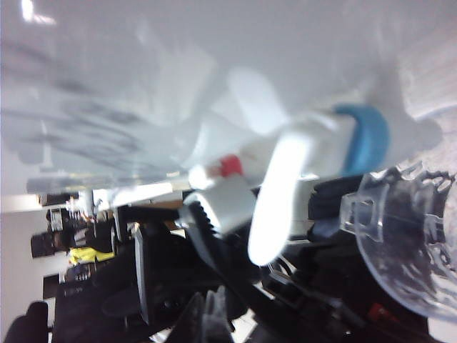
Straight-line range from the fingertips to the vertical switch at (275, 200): 0.04 m.
